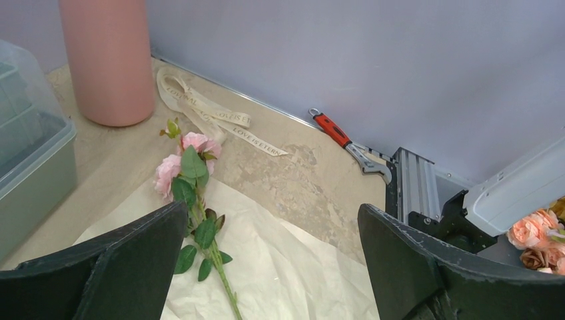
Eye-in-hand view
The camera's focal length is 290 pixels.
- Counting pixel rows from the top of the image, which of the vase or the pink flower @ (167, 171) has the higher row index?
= the pink flower
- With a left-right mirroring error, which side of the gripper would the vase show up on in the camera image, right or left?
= right
